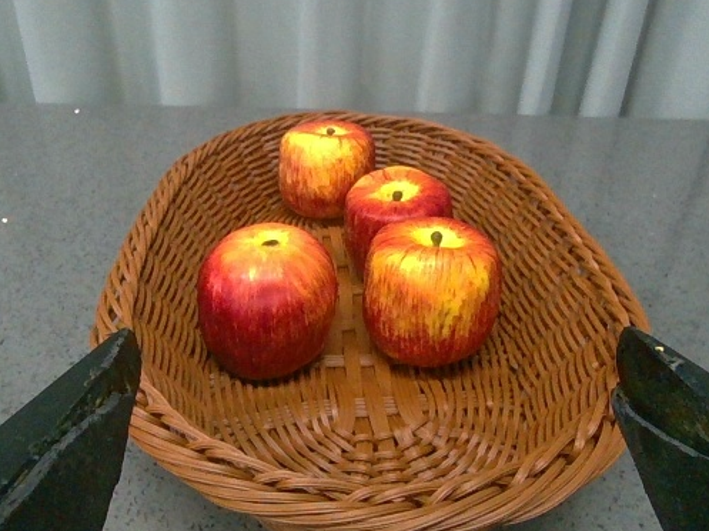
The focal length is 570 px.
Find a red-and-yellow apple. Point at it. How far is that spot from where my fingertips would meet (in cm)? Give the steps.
Where the fingertips would meet: at (367, 338), depth ≈ 10.2 cm
Red-and-yellow apple: at (268, 277), depth ≈ 25.6 cm
Forward = object depth - fingertip depth = 25.6 - 10.2 = 15.4 cm
Right of the fingertips ≈ -3.1 cm
Down from the fingertips ≈ 0.5 cm
Straight-line distance = sqrt(forward^2 + right^2 + down^2) = sqrt(15.4^2 + (-3.1)^2 + 0.5^2) = 15.7 cm
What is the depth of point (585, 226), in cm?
44.9
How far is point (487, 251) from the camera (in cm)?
27.2
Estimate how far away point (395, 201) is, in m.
0.332
